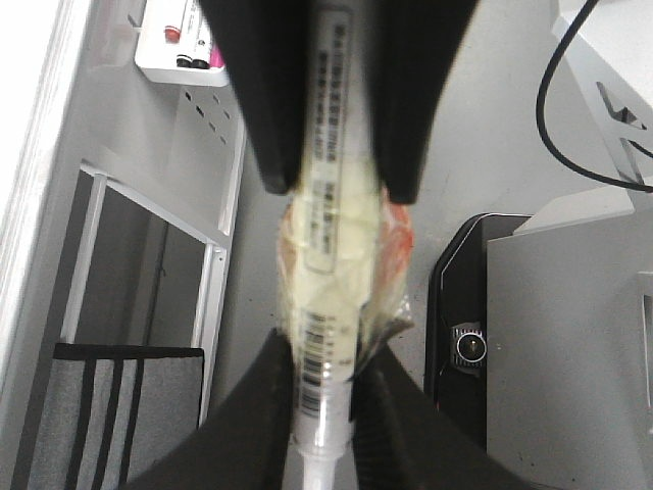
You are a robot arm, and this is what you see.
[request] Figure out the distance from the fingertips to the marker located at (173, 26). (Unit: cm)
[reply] 44.3
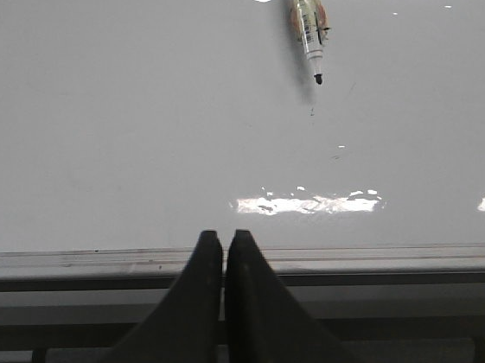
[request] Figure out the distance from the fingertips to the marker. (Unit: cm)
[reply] 26.9
